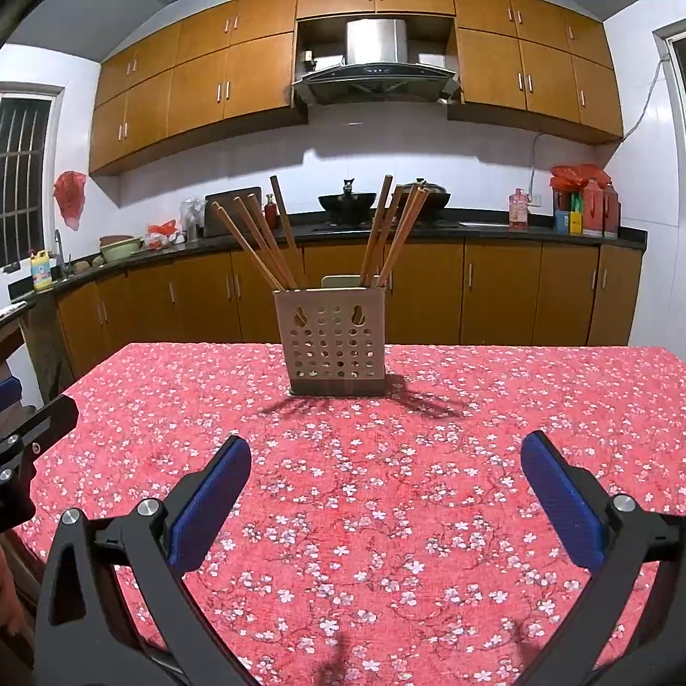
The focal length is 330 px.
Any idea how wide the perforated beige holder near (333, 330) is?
around 12.8 centimetres
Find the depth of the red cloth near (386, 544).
around 21.8 centimetres
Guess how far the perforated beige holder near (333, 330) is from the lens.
around 38.6 centimetres
